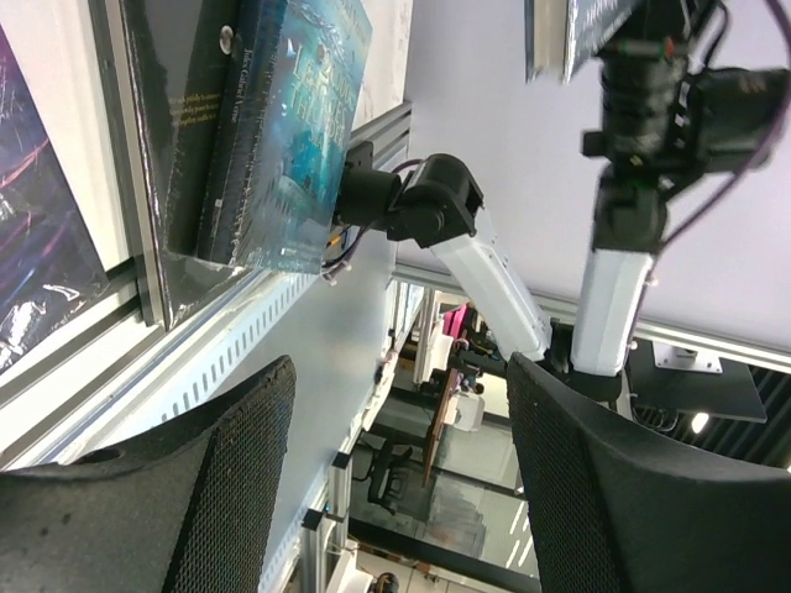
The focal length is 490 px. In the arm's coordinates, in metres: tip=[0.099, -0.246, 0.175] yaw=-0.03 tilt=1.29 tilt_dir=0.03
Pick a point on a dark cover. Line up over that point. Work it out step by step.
Dark cover: pixel (53, 277)
Spot straight below the gripper: (7, 269)
Error right in the picture: about 0.011 m
Error up in the picture: about -0.016 m
Picture right, in the arm's axes = (cos(yaw), sin(yaw)) = (cos(-0.03), sin(-0.03)) = (1.000, -0.030)
Picture up, in the arm's axes = (-sin(yaw), cos(yaw)) = (0.030, 1.000)
Move = error right * picture right + error up * picture up = 0.011 * (1.000, -0.030) + (-0.016) * (0.030, 1.000) = (0.011, -0.016) m
Goal = tip + move = (0.099, -0.246) + (0.011, -0.016) = (0.110, -0.262) m
Length of the move = sqrt(0.011^2 + (-0.016)^2) = 0.019 m
Already lined up (within 0.02 m)? 0.019 < 0.02, so yes
